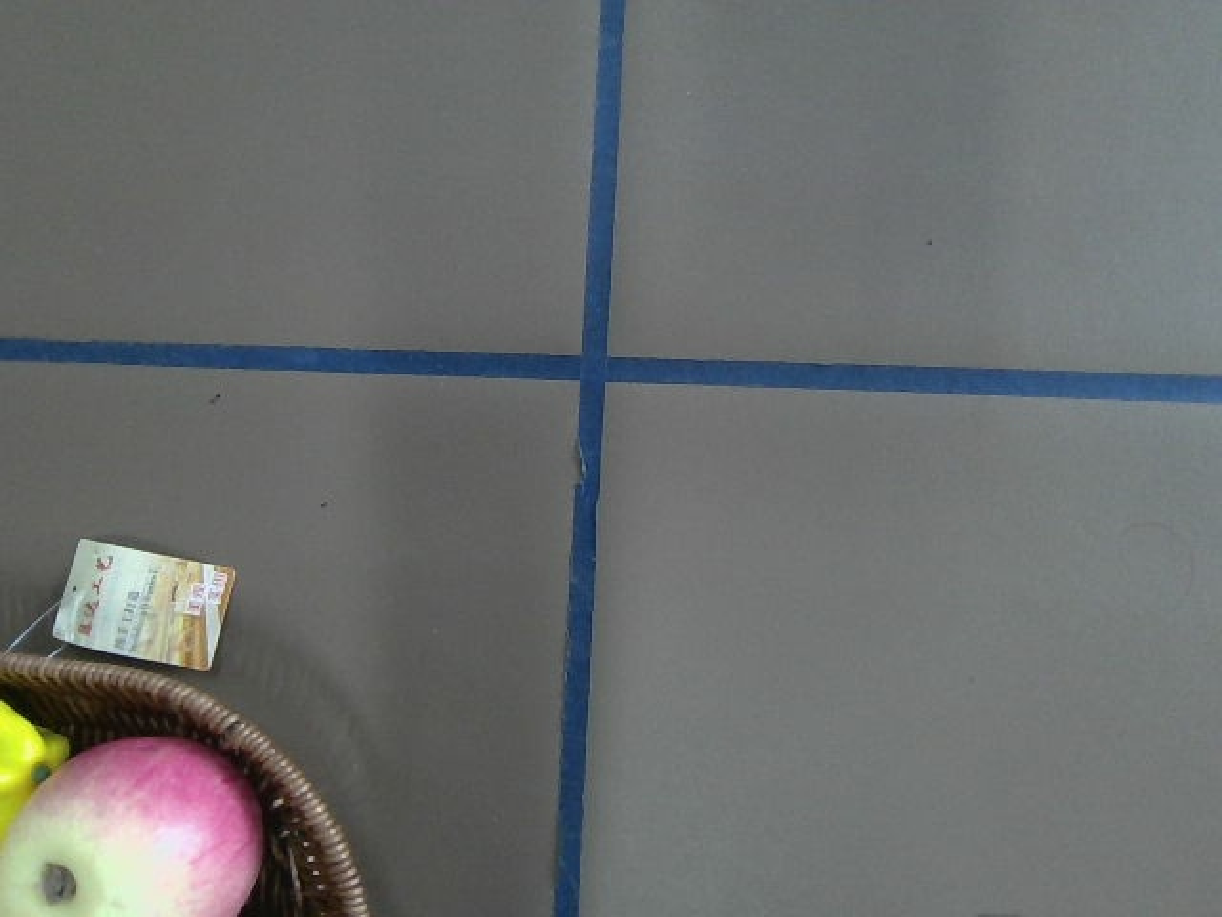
For the paper tag at (134, 602), the width is 4.1 cm.
The estimated length of the paper tag at (134, 602) is 7.0 cm.
Of the pink fruit at (146, 826) and the basket at (96, 702), the shallower in depth is the pink fruit.
Taking depth into account, the paper tag at (134, 602) and the pink fruit at (146, 826) are 10.1 cm apart.
